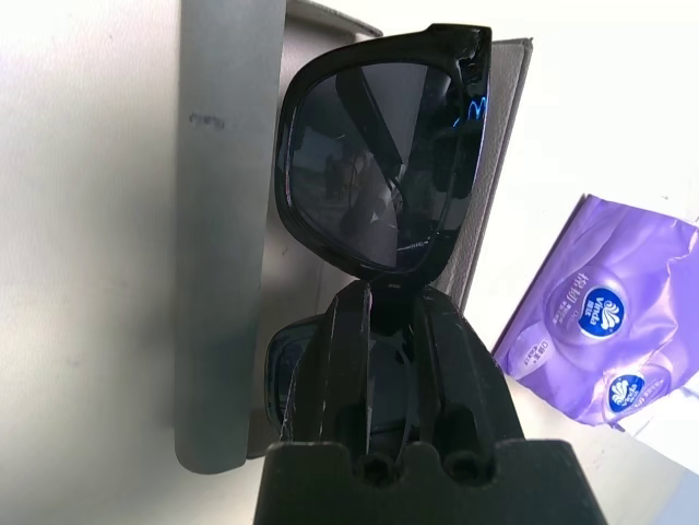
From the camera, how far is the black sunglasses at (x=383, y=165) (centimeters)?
11.4 cm.
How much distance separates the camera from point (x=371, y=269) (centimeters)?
12.3 cm.
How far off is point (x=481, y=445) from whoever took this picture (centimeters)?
7.1 cm.
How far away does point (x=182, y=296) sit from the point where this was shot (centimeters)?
13.6 cm.
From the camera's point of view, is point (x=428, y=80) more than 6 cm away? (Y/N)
Y.
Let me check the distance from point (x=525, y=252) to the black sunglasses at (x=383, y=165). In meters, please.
0.166 m.
